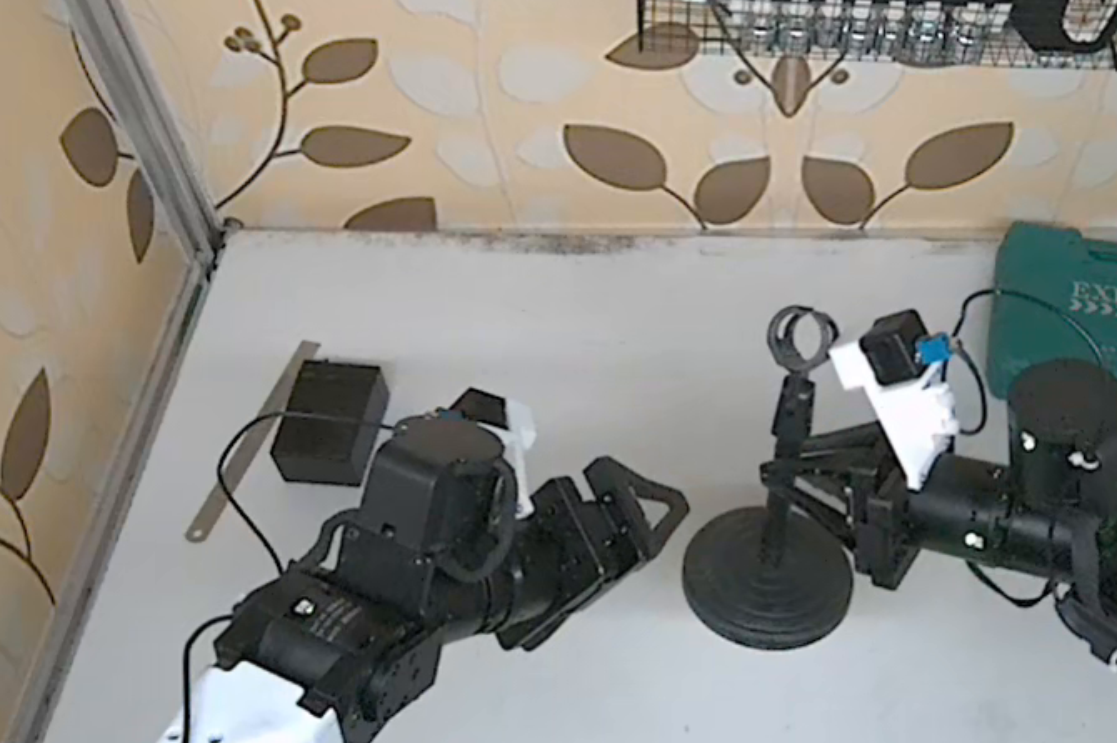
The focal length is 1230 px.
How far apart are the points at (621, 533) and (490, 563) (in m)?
0.090
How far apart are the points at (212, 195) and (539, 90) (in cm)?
37.2
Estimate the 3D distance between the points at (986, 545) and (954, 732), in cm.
30.5
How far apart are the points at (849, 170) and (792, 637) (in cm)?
58.7
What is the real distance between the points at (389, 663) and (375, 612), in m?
0.026
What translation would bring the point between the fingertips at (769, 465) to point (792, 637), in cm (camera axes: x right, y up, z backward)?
1.5, -10.6, -0.7
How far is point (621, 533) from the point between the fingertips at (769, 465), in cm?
11.0
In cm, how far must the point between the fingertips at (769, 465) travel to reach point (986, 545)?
14.7
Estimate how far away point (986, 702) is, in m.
0.923
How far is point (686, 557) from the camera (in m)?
0.802
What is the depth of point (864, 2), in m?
0.870
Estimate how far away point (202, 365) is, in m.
1.131
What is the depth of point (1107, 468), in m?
0.581
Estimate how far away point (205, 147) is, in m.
1.187
